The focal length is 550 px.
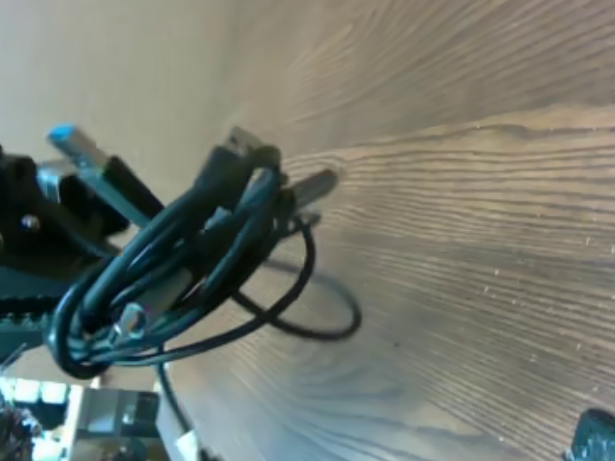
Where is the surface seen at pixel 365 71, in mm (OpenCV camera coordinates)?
(49, -132, 457)

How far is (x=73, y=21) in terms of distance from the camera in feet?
2.693

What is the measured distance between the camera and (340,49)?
513 millimetres

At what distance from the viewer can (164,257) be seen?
0.152m

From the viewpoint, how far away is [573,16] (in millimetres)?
265

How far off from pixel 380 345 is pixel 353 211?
114 millimetres

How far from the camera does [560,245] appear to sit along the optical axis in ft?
0.809

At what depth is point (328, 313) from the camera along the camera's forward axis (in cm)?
43.4

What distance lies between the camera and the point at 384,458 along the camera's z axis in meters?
0.333

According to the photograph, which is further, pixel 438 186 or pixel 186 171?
pixel 186 171

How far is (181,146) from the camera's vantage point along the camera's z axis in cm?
91.2

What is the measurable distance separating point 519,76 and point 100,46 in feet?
2.386

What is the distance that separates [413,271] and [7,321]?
0.226 meters

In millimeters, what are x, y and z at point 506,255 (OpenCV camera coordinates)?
(100, 13, 275)

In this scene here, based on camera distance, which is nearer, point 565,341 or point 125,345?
point 125,345

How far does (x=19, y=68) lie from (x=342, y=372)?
68.7 cm

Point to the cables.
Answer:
(178, 262)
